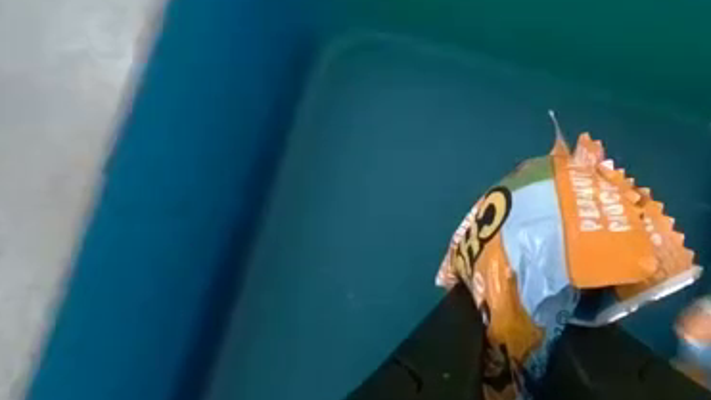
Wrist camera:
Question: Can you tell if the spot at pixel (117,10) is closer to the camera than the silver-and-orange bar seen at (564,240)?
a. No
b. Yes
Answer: a

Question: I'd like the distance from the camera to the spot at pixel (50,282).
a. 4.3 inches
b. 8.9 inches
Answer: b

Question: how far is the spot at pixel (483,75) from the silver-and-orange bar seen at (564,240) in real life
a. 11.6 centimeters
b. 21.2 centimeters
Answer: a

